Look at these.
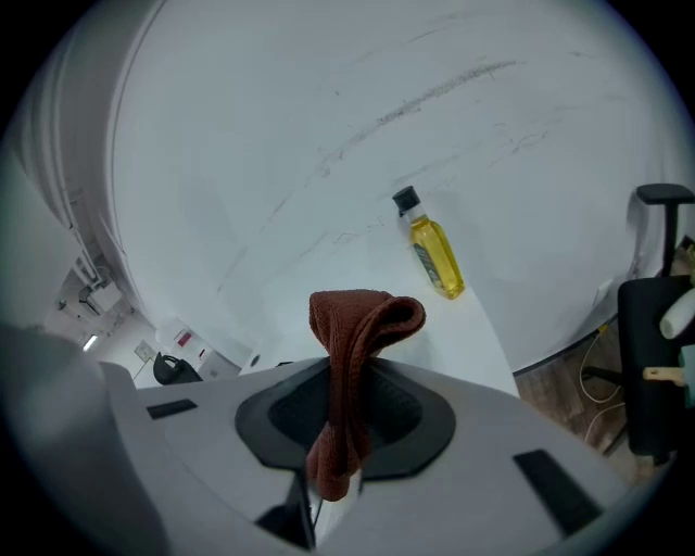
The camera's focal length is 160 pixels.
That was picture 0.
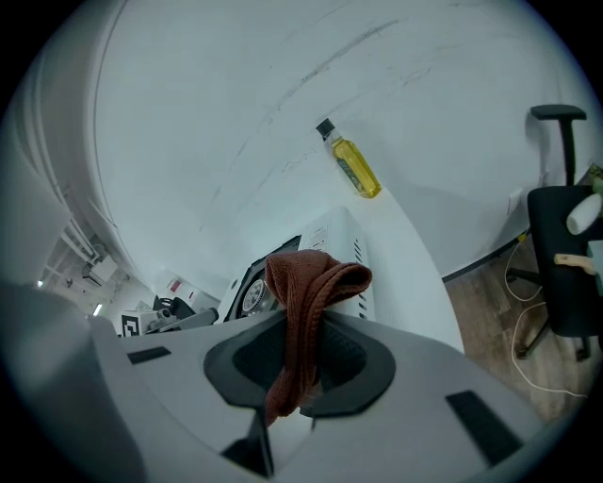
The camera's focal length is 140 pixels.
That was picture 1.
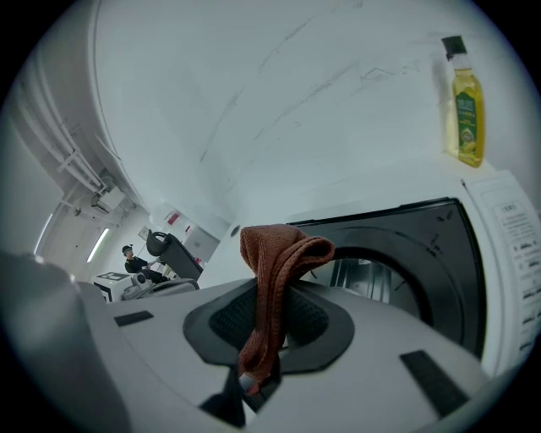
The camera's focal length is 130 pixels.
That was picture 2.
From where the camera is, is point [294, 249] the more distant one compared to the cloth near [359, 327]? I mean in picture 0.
yes
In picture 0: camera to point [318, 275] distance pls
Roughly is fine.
0.40 m
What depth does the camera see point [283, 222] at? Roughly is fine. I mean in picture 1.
0.51 m
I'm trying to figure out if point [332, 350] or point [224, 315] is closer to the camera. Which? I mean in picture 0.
point [332, 350]
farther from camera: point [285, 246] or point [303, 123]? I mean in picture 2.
point [303, 123]
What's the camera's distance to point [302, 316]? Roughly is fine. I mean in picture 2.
0.07 m
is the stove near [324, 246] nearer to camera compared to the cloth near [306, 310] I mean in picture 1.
no
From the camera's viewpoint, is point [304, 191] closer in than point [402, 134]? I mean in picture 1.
no
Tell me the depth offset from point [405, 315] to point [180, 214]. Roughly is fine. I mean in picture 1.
0.44 m
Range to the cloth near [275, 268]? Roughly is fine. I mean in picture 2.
0.09 m
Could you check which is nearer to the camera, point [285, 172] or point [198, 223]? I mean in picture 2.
point [285, 172]
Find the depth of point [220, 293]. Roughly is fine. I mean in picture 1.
1.23 m
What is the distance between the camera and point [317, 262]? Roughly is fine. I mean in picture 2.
0.10 m
